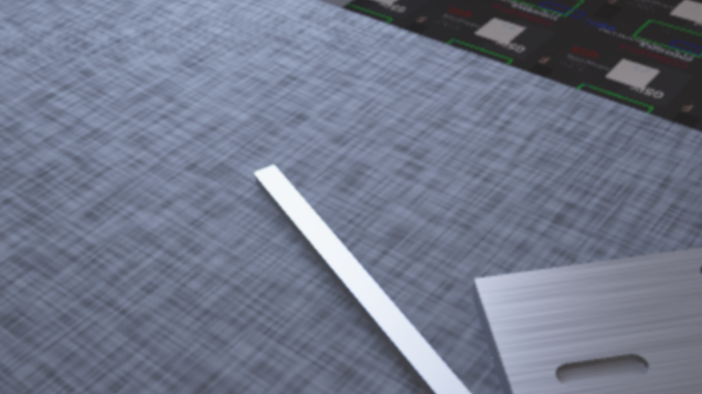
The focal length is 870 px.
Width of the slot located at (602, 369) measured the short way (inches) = 0.5
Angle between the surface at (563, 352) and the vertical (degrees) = 90
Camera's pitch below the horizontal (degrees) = 39
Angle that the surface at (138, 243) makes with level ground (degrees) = 0
